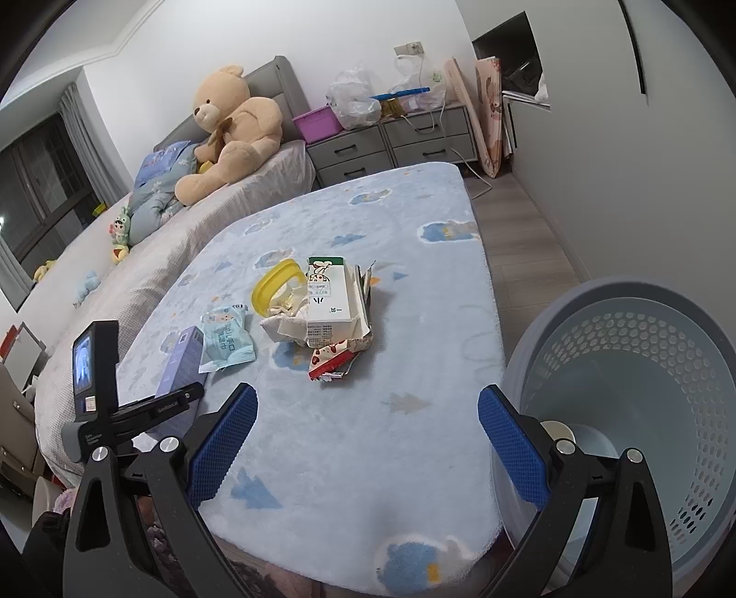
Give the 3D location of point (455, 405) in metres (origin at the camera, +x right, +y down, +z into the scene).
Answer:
(0.062, 0.069, 0.188)

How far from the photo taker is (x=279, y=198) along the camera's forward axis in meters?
1.19

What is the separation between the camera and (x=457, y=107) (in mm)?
1148

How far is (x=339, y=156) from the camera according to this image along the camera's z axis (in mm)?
1455

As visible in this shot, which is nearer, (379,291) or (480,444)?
(480,444)

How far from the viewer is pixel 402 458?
0.569 feet

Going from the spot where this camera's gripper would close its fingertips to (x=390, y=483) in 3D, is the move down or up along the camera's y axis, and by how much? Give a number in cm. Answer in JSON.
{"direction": "down", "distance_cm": 8.0}

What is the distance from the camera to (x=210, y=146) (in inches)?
52.16

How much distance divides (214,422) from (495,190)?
61.53 inches

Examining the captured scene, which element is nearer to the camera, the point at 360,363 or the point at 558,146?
the point at 360,363

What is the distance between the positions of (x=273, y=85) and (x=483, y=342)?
1939mm

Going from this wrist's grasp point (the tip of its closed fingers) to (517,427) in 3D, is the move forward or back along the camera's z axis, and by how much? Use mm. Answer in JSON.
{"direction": "back", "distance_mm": 51}

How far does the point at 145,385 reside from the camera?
34.1cm

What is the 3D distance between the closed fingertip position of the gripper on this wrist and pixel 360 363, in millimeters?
117

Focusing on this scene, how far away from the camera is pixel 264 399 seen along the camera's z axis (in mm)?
250

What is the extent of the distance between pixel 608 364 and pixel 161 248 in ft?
3.56

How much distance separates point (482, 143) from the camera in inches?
49.63

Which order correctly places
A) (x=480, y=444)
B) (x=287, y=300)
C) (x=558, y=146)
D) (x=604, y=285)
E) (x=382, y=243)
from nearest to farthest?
(x=480, y=444)
(x=604, y=285)
(x=287, y=300)
(x=382, y=243)
(x=558, y=146)

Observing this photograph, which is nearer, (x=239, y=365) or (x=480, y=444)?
(x=480, y=444)

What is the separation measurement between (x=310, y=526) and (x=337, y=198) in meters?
0.56

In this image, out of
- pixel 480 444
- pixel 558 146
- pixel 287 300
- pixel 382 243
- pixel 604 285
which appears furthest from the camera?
pixel 558 146

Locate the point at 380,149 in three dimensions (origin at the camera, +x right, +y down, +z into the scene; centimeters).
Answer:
(6.5, -88.9, 140.0)

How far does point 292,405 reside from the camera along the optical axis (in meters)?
0.23

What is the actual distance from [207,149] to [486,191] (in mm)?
1692

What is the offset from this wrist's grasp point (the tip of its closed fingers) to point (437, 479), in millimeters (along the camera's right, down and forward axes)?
(43, 73, 25)

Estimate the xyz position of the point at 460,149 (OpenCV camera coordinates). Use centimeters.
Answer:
(50.4, -87.6, 131.9)

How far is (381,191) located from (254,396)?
1.607 feet
